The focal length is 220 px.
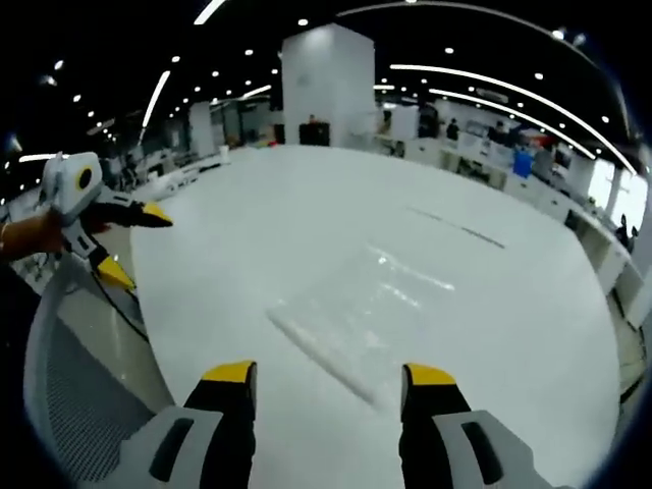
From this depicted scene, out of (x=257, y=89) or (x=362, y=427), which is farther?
(x=257, y=89)

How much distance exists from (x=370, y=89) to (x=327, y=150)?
6.532 feet

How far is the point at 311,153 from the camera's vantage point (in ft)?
3.577

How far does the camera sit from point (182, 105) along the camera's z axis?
121.36 inches

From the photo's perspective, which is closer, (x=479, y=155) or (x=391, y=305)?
(x=391, y=305)

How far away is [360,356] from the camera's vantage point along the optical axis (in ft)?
0.679

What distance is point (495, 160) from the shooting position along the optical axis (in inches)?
64.20

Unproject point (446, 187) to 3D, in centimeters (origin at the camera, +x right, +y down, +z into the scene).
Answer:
(43.2, -24.9, 66.7)

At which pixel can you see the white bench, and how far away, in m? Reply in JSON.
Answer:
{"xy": [489, 306], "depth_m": 0.247}

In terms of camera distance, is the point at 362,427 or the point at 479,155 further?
the point at 479,155

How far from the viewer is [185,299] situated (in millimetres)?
262

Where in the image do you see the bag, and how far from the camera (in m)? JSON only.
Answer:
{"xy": [341, 321], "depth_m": 0.244}

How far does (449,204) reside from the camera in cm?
54.2

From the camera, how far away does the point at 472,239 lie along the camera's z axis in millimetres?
389

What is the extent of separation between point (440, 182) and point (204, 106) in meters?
5.218

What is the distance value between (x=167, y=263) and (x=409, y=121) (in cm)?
239.6

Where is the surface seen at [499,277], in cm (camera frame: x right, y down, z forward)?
(30.9, 3.8, 29.4)

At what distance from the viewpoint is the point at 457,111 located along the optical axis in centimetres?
389.6

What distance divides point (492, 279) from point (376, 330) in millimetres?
240
